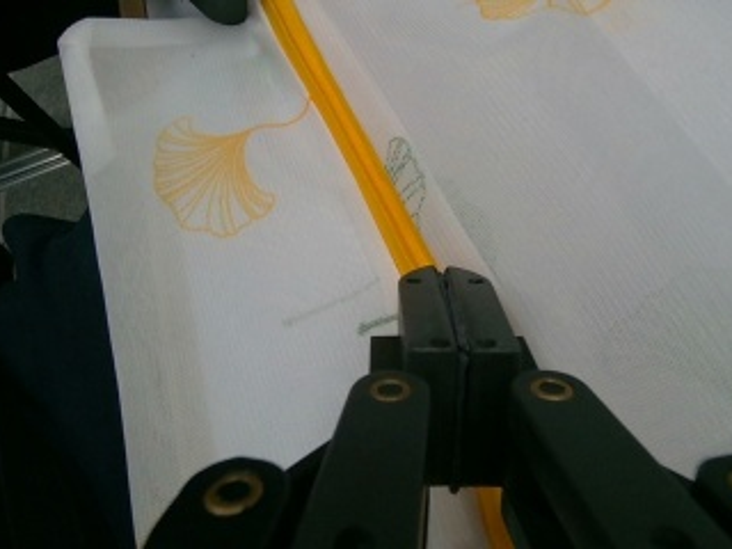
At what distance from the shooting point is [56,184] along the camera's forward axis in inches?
48.15

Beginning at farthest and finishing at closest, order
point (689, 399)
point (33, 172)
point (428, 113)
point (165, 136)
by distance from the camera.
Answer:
point (33, 172), point (165, 136), point (428, 113), point (689, 399)

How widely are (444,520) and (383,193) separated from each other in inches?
3.46

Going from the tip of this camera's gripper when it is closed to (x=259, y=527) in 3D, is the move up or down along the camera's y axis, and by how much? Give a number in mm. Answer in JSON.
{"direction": "down", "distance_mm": 18}

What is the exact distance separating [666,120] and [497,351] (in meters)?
0.088

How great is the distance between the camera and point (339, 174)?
0.154 meters

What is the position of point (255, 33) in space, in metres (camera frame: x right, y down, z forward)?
(-0.043, -0.094, 0.195)

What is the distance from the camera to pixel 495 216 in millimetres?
127

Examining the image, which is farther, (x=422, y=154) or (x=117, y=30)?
(x=117, y=30)

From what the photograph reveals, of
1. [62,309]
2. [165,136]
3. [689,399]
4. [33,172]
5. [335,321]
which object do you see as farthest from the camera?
[33,172]

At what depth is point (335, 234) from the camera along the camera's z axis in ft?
0.474

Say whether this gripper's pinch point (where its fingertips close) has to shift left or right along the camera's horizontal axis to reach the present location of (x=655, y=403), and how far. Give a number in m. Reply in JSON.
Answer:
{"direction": "right", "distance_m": 0.046}

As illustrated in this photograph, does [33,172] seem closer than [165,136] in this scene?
No

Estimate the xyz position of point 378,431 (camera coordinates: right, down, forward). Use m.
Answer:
(0.002, 0.018, 0.058)

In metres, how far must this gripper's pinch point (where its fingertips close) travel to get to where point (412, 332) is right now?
0.034

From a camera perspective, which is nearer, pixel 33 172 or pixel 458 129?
pixel 458 129

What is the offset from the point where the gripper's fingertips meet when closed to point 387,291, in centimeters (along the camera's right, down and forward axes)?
(-1.1, -0.2, 0.9)

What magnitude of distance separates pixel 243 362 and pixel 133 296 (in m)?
0.043

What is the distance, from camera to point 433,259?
0.390ft

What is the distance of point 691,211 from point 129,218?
0.161 m

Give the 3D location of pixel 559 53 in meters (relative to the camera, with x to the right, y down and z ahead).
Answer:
(0.056, -0.063, 0.138)

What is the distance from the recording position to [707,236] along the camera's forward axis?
0.107m

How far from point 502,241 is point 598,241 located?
0.023 m

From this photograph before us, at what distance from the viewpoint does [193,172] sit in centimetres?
16.5

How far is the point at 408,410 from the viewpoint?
62 millimetres

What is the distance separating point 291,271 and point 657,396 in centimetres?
9.6

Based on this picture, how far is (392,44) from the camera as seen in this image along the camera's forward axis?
0.164 metres
